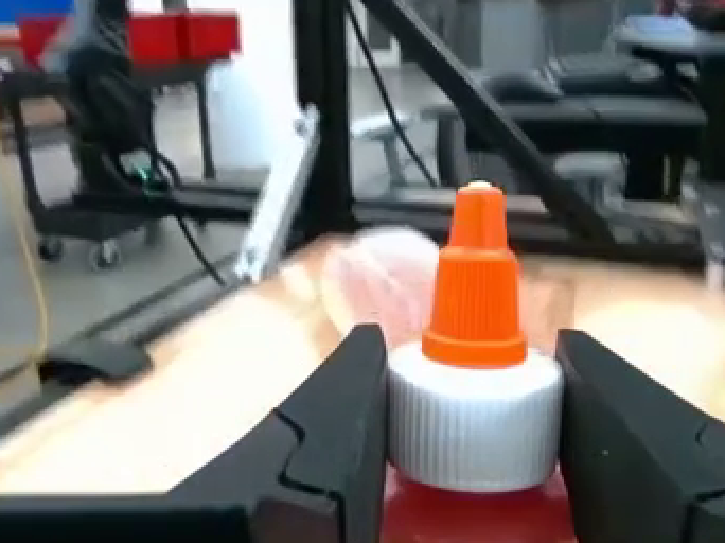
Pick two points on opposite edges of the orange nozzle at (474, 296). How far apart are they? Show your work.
Actual size ≈ 2.6 cm
Edge pixels: (474, 183), (474, 365)
Size in the image = 365 − 183 = 182 px
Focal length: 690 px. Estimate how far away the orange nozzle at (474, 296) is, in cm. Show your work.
Depth = focal length × actual size ÷ size in the image = 690 × 2.6 ÷ 182 = 9.9 cm
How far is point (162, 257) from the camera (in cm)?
291.9
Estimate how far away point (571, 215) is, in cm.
52.5
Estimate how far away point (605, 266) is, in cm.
51.6
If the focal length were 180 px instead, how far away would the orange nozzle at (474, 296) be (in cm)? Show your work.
Depth = focal length × actual size ÷ size in the image = 180 × 2.6 ÷ 182 = 2.6 cm
